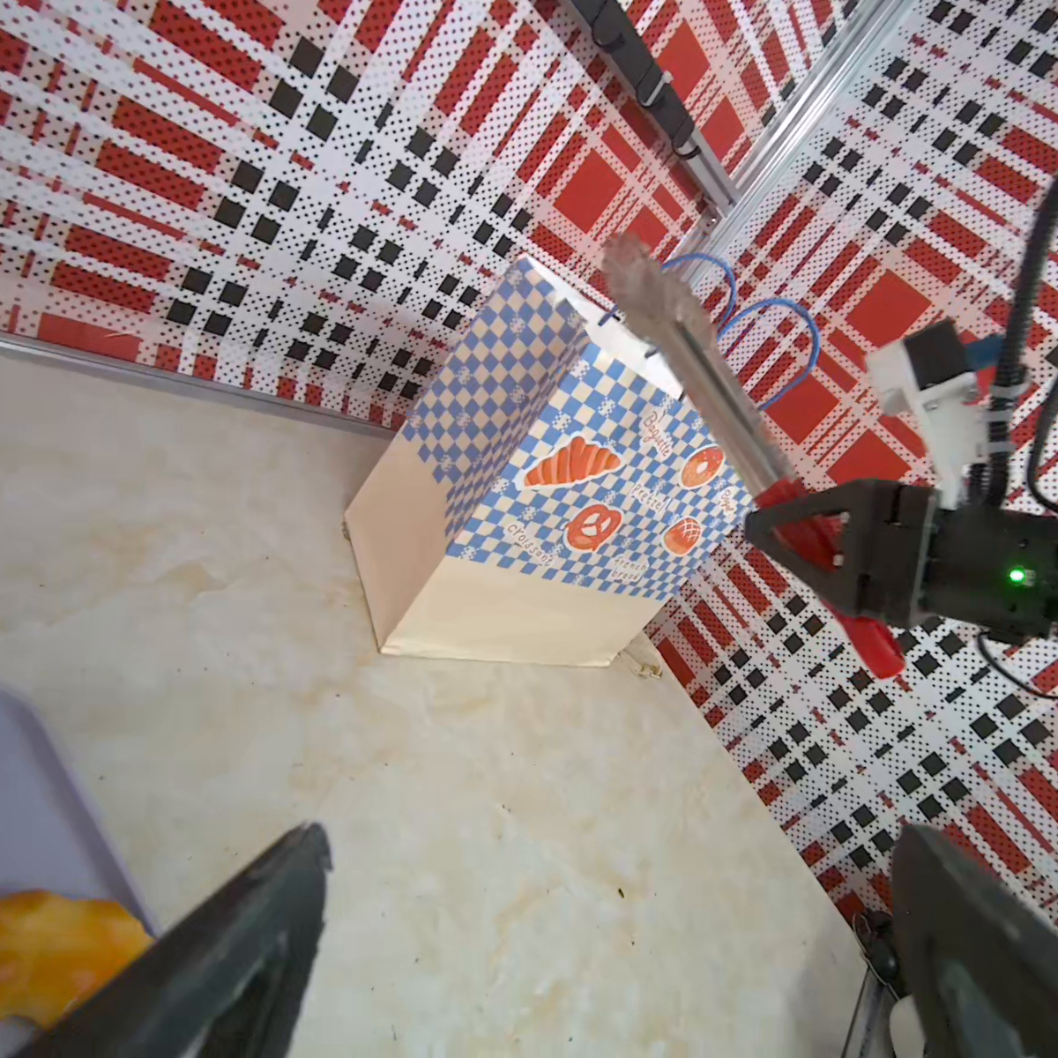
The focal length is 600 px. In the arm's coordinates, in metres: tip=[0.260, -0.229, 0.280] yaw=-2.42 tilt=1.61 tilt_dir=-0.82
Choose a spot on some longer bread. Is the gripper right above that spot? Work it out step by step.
Longer bread: at (18, 957)
Spot straight below the gripper: below the image
Error right in the image ≈ -0.082 m
Error up in the image ≈ 0.073 m
Image right, in the arm's axes = (cos(yaw), sin(yaw)) = (cos(-2.42), sin(-2.42)) = (-0.751, -0.661)
Image up, in the arm's axes = (-sin(yaw), cos(yaw)) = (0.661, -0.751)
Move = error right × image right + error up × image up = -0.082 × (-0.751, -0.661) + 0.073 × (0.661, -0.751) = (0.110, -0.001) m
Goal = tip + move = (0.260, -0.229) + (0.110, -0.001) = (0.370, -0.230) m
Length of the move = √(0.110² + (-0.001)²) = 0.110 m
Lined up (within 0.02 m)? 0.110 ≥ 0.02, so no
